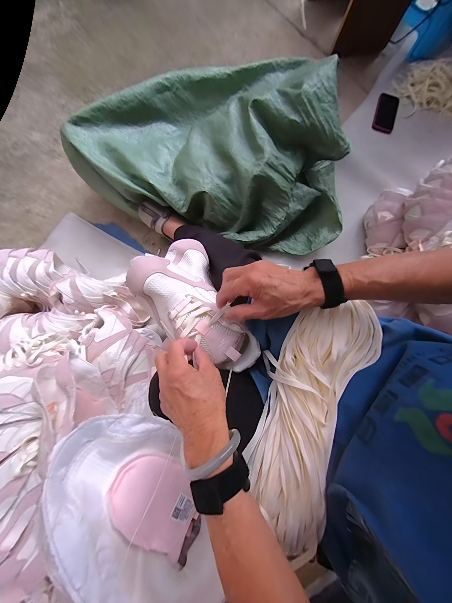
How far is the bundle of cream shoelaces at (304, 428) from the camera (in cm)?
31.1
